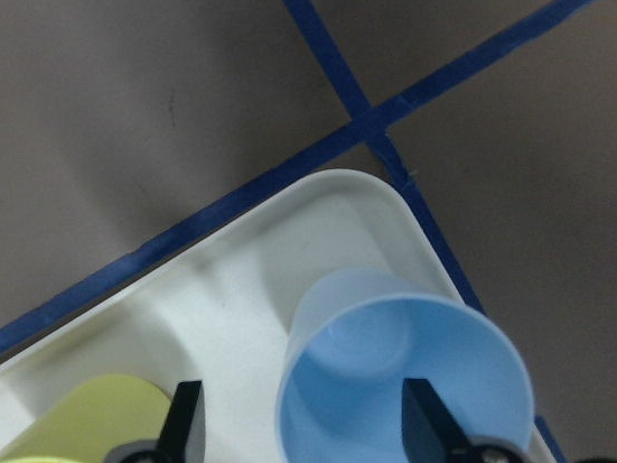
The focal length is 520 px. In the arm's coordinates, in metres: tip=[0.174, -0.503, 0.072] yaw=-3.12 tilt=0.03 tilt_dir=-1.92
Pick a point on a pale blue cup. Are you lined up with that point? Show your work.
Pale blue cup: pixel (354, 380)
Spot straight below the gripper: (291, 344)
Error right in the picture ≈ 0.028 m
Error up in the picture ≈ -0.018 m
Picture right, in the arm's axes = (cos(yaw), sin(yaw)) = (cos(-3.12), sin(-3.12)) = (-1.000, -0.022)
Picture up, in the arm's axes = (-sin(yaw), cos(yaw)) = (0.022, -1.000)
Move = error right · picture right + error up · picture up = 0.028 · (-1.000, -0.022) + (-0.018) · (0.022, -1.000) = (-0.028, 0.017) m
Goal = tip + move = (0.174, -0.503) + (-0.028, 0.017) = (0.146, -0.486) m
Length of the move = √((-0.028)² + 0.017²) = 0.033 m
Lined up (within 0.02 m)? 0.033 ≥ 0.02, so no
